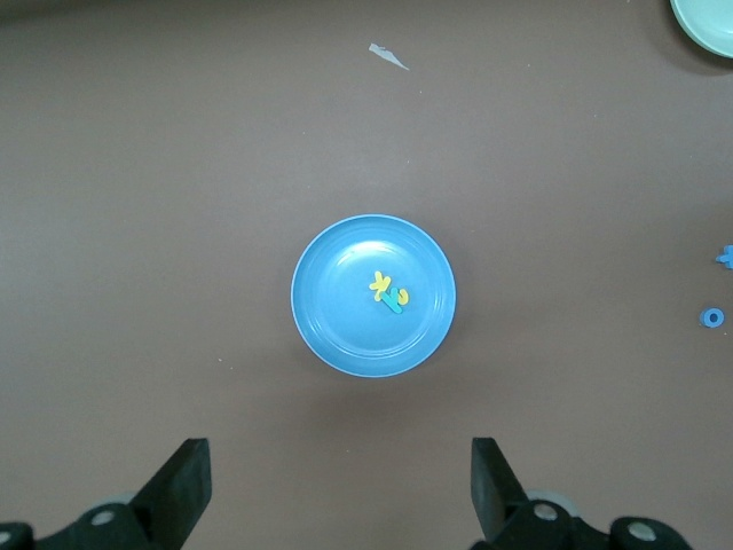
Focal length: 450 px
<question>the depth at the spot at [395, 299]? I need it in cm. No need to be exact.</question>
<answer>55cm</answer>
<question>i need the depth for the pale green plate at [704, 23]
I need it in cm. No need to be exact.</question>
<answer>52cm</answer>
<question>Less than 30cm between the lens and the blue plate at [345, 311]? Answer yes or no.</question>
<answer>no</answer>
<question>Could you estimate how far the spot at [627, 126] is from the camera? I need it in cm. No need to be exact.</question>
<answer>54cm</answer>
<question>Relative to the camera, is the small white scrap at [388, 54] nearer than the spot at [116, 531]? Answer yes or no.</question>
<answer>no</answer>
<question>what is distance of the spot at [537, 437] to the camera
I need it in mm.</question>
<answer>572mm</answer>
